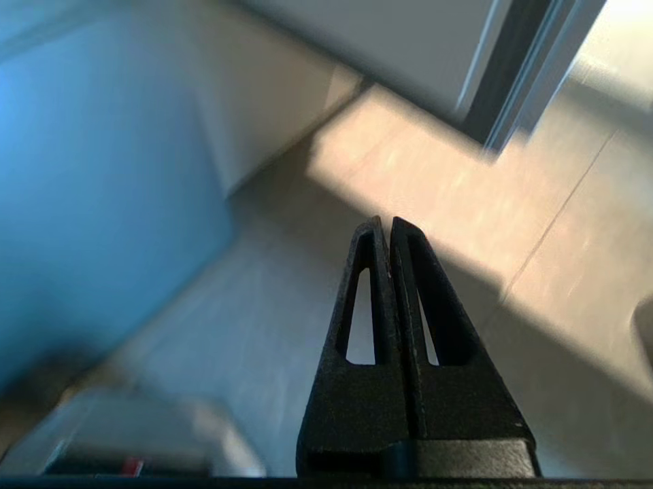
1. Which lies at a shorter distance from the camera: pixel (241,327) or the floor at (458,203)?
Pixel (241,327)
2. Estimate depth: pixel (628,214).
139 centimetres
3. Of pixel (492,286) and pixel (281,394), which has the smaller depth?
Pixel (281,394)
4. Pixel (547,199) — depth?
142 centimetres
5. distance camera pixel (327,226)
137 centimetres
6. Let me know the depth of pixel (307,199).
142 centimetres
